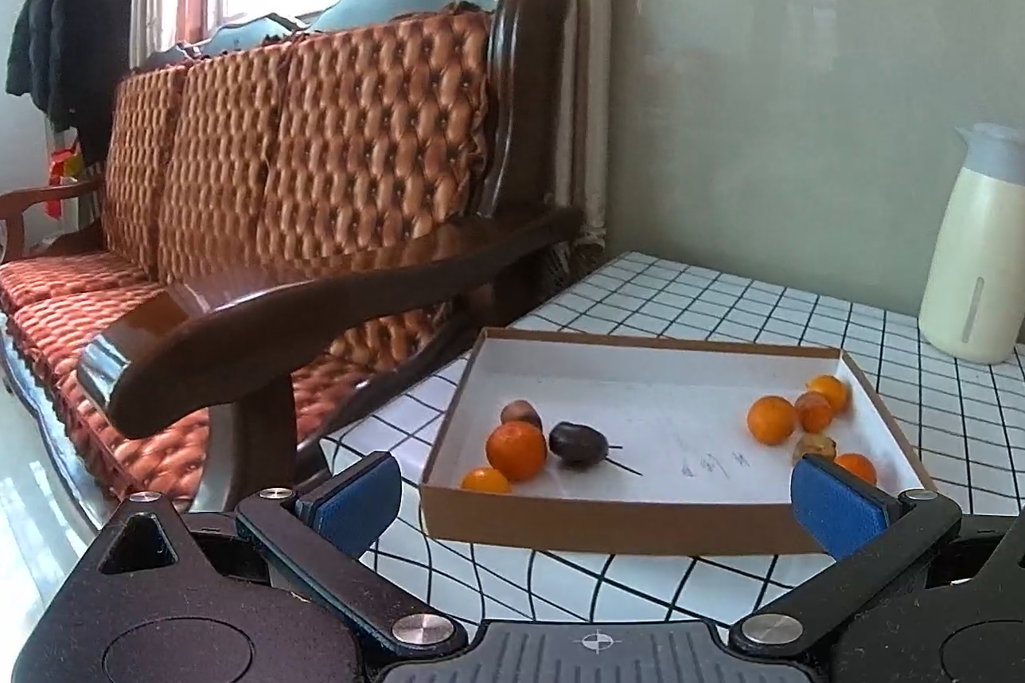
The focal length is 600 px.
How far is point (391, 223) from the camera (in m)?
0.793
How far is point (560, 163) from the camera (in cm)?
86.0
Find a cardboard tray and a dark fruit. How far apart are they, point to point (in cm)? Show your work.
Cardboard tray: pixel (639, 517), depth ≈ 33.1 cm
Dark fruit: pixel (579, 443), depth ≈ 40.9 cm
Gap across the image ≈ 4.6 cm
Depth gap = 40.9 - 33.1 = 7.8 cm
Distance = √(gap across the image² + depth gap²) = √(4.6² + 7.8²) = 9.1 cm
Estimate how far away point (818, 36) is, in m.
0.686
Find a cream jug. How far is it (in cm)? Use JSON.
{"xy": [985, 247], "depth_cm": 55.1}
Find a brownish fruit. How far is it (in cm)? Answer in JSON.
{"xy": [521, 414], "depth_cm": 42.5}
